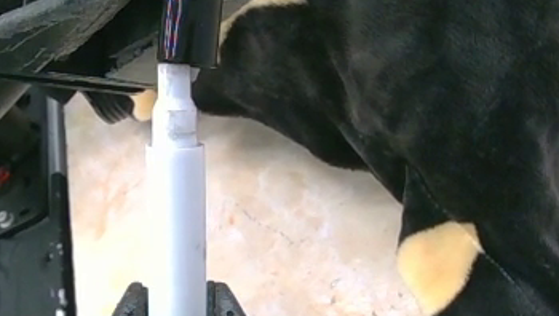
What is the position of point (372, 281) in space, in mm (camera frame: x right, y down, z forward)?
(52, 71, 399)

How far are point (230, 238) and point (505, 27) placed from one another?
230 mm

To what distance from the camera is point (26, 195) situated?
558 millimetres

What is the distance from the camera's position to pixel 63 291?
486 mm

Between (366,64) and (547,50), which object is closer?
(547,50)

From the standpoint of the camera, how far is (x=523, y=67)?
0.297 meters

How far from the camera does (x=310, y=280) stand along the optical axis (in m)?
0.415

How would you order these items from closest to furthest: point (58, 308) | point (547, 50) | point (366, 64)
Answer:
point (547, 50), point (366, 64), point (58, 308)

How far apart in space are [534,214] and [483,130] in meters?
0.043

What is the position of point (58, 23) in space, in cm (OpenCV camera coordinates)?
(-4.0, -2.4, 12.3)

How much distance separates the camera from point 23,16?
12.4 centimetres

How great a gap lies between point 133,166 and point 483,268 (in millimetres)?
301

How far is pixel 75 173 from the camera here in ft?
1.851

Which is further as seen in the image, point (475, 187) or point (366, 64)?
point (366, 64)

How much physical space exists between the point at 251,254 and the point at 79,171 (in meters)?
0.199

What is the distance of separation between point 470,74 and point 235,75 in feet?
0.565

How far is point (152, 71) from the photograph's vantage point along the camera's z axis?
158 millimetres

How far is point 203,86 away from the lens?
0.469 m

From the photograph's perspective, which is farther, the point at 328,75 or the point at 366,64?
the point at 328,75

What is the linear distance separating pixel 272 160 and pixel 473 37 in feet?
0.697

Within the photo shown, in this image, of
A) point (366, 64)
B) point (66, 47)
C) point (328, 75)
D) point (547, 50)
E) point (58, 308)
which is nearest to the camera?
point (66, 47)

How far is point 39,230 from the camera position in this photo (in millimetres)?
535

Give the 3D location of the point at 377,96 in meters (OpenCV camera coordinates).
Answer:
(0.045, -0.028, 0.334)
